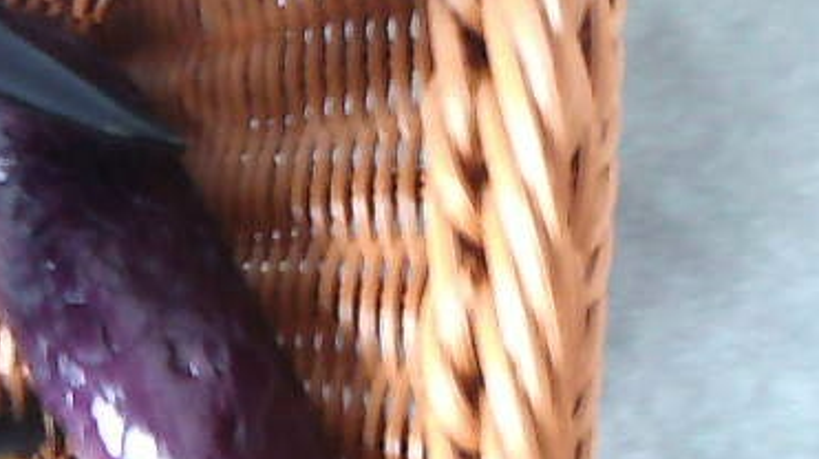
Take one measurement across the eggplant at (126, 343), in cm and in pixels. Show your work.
Real span ≈ 4.4 cm
Edges: (37, 393), (241, 279)
Span in the image = sqrt((241 - 37)^2 + (393 - 279)^2) = 234 px
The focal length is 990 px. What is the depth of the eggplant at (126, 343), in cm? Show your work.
Distance from the camera = focal length * real span / span in the image = 990 * 4.4 / 234 = 18.6 cm
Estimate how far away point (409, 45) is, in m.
0.192
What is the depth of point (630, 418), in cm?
23.2
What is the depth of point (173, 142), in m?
0.213
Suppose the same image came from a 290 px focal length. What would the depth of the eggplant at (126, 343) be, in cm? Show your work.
Distance from the camera = focal length * real span / span in the image = 290 * 4.4 / 234 = 5.5 cm
